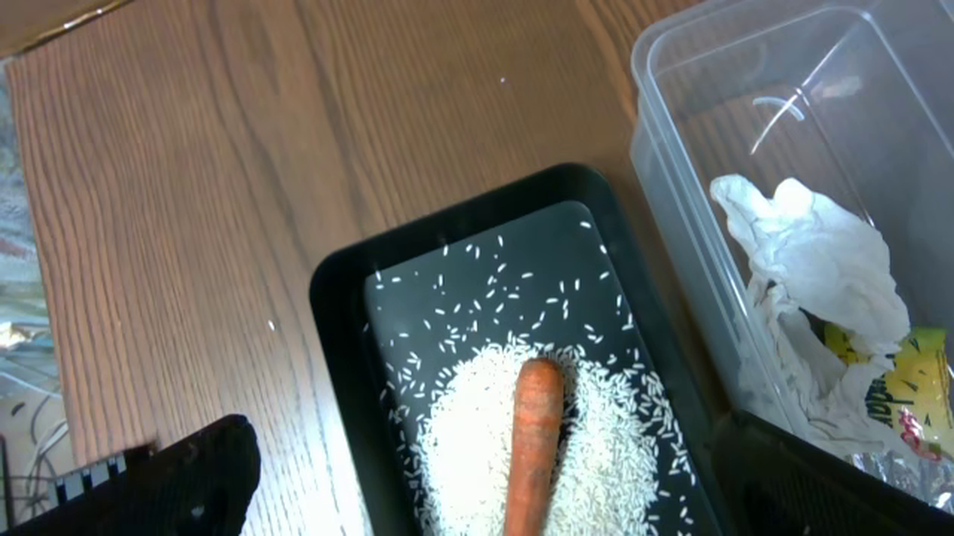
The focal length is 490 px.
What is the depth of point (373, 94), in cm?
34.7
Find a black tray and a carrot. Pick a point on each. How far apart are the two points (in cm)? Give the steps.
Black tray: at (368, 307), depth ≈ 31.9 cm
Carrot: at (538, 396), depth ≈ 26.6 cm
Offset in the image plane ≈ 11.5 cm
Depth offset = 31.9 - 26.6 = 5.3 cm
Total distance = √(offset in the image plane² + depth offset²) = √(11.5² + 5.3²) = 12.7 cm
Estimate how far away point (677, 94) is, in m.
0.28
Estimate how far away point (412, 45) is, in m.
0.35
